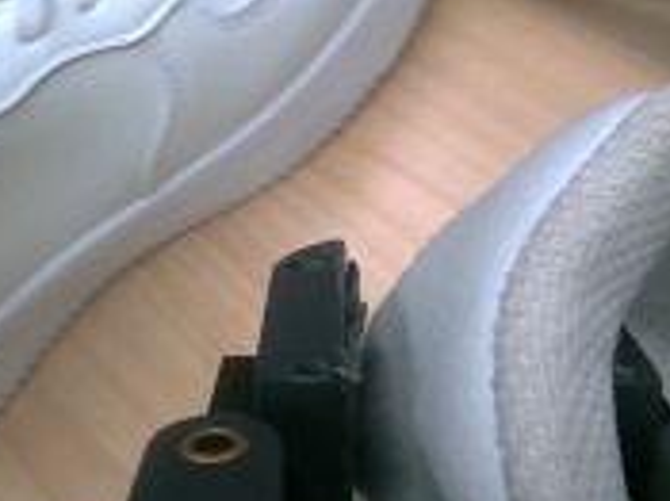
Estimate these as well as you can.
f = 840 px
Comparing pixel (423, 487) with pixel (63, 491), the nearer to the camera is pixel (423, 487).
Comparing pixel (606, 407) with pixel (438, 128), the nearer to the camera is pixel (606, 407).
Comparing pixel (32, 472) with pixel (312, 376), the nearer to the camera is pixel (312, 376).
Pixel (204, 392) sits 23.3 centimeters from the camera.
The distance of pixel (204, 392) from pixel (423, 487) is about 16.3 centimeters.
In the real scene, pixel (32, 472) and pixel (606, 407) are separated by 20.4 centimeters, point to point.
